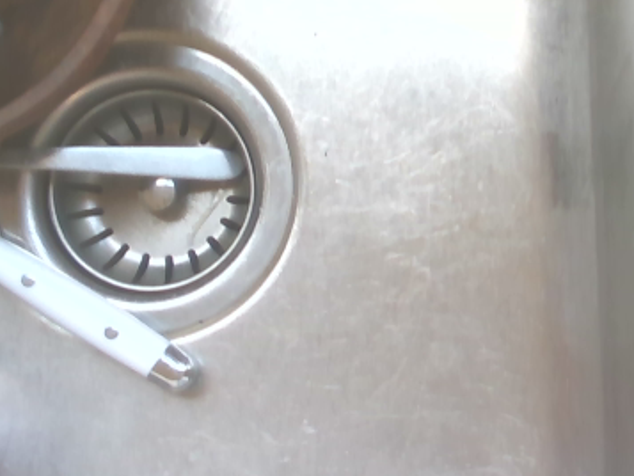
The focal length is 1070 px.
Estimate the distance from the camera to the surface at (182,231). 38.9 cm
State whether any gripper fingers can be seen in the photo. No, none are visible
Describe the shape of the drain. The drain is round.
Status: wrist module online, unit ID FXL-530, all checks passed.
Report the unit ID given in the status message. FXL-530
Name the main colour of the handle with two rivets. White
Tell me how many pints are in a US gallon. There are 8 US pints in a US gallon.
